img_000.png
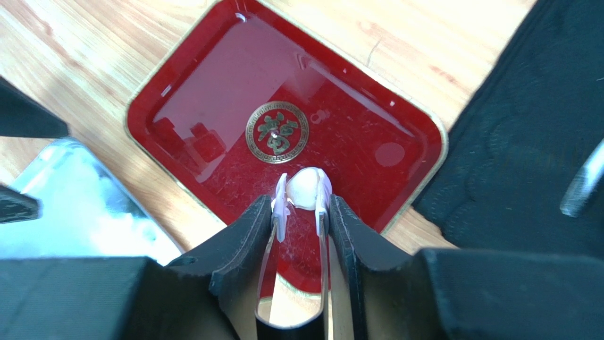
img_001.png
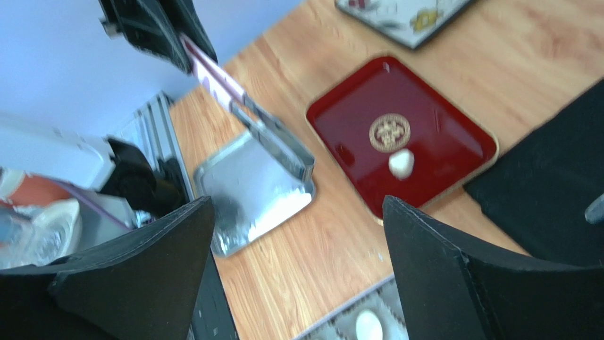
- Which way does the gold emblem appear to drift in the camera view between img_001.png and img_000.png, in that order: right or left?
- Left.
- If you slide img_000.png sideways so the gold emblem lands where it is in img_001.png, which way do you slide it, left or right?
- Right.
